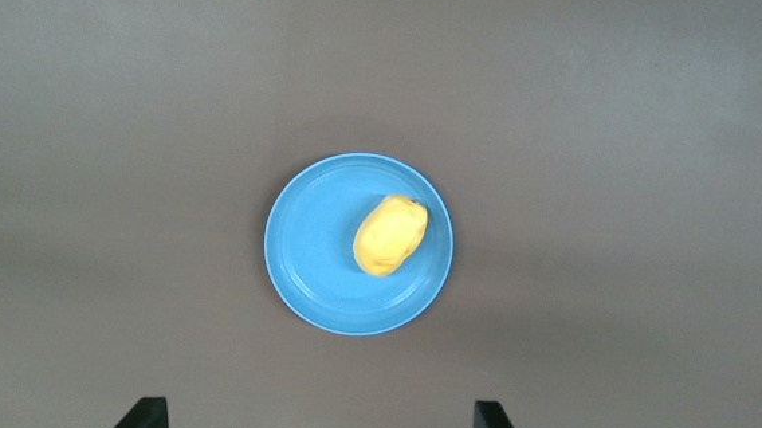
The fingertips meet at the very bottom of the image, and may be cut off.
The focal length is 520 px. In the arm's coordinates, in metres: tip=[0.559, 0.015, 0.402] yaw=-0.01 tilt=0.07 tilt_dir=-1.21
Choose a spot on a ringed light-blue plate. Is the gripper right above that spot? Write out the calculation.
Ringed light-blue plate: at (319, 211)
Spot straight below the gripper: (336, 210)
Gap right in the image ≈ -0.017 m
Gap up in the image ≈ 0.000 m
Image right, in the arm's axes = (cos(yaw), sin(yaw)) = (cos(-0.01), sin(-0.01)) = (1.000, -0.010)
Image up, in the arm's axes = (-sin(yaw), cos(yaw)) = (0.010, 1.000)
Move = gap right * image right + gap up * image up = -0.017 * (1.000, -0.010) + 0.000 * (0.010, 1.000) = (-0.017, 0.000) m
Target = tip + move = (0.559, 0.015) + (-0.017, 0.000) = (0.542, 0.015) m
Distance to move = sqrt((-0.017)^2 + 0.000^2) = 0.017 m
Lined up (within 0.02 m)? 0.017 < 0.02, so yes
